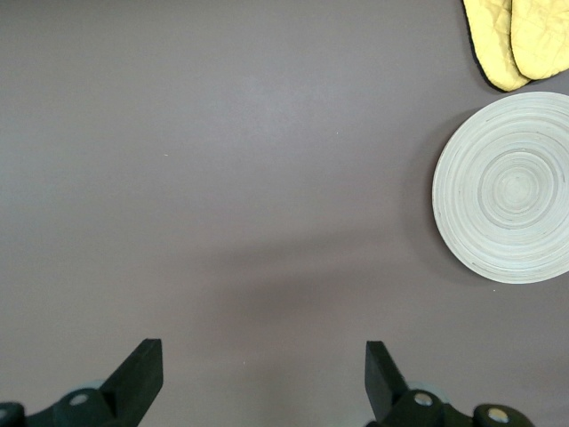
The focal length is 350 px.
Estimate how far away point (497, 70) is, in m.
0.521
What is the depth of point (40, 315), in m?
0.602
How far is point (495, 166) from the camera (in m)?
0.545
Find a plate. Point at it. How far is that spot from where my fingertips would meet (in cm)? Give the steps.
Where the fingertips would meet: at (265, 347), depth: about 16.4 cm
Plate: at (500, 186), depth: about 55.2 cm
Ahead = object depth - fingertip depth = 55.2 - 16.4 = 38.8 cm
Right of the fingertips: about 35.5 cm
Down from the fingertips: about -11.3 cm
Total distance = sqrt(ahead^2 + right^2 + down^2) = sqrt(38.8^2 + 35.5^2 + (-11.3)^2) = 53.8 cm
